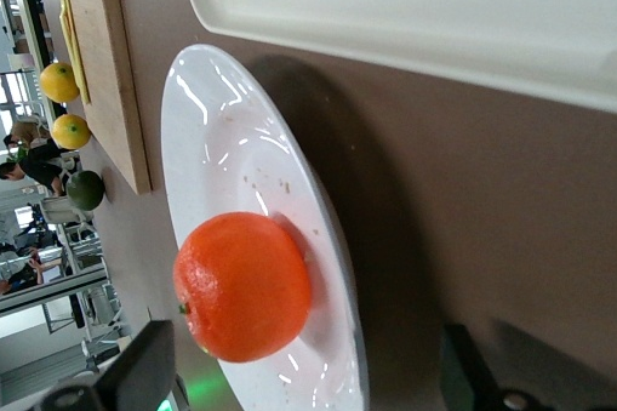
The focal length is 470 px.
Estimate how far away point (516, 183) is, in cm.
13.2
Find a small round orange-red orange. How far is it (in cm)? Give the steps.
Location: (244, 287)
Edge pixels: (212, 219), (275, 353)
Apparent span = sqrt((275 - 212)^2 + (353 - 219)^2) = 148 px
Physical span: about 7.2 cm
Depth = focal length * physical span / apparent span = 470 * 7.2 / 148 = 22.9 cm
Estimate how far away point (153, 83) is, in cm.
43.8
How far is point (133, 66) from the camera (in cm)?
48.5
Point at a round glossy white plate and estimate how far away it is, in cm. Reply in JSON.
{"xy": [224, 144], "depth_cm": 27.7}
